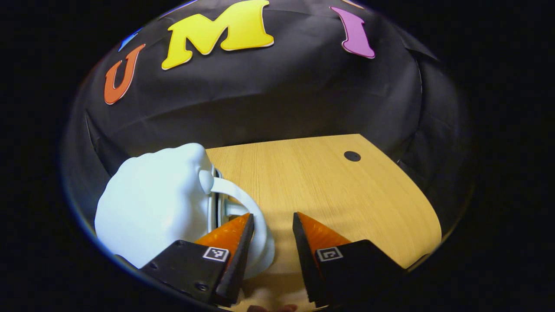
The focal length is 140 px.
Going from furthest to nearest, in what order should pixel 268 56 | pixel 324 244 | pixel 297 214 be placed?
pixel 268 56 → pixel 297 214 → pixel 324 244

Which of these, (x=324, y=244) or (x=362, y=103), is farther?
(x=362, y=103)

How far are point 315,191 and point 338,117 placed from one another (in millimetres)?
245

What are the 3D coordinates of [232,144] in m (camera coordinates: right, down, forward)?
(-0.124, -0.040, 0.362)

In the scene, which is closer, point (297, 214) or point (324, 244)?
point (324, 244)

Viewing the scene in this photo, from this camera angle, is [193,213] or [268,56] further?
[268,56]

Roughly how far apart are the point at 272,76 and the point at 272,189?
26.7cm

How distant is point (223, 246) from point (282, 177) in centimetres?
22.0

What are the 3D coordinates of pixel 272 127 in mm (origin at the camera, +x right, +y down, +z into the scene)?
(-11, -87, 340)

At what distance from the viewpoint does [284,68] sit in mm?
234

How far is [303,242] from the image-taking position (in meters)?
0.082

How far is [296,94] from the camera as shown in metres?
0.281

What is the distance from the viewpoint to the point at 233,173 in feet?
0.996

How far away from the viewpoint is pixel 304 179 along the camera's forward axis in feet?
0.896

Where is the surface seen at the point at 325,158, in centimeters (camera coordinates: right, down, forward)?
(12.0, 0.3, 32.4)

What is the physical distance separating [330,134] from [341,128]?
43 millimetres

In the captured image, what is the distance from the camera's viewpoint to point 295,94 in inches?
11.09

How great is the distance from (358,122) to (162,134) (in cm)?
59.7

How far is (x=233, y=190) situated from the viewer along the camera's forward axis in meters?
0.136

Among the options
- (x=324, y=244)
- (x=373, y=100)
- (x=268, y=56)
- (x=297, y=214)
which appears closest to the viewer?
(x=324, y=244)

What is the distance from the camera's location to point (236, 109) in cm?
29.0

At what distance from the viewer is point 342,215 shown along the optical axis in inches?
7.69

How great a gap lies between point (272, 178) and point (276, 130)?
0.475 ft
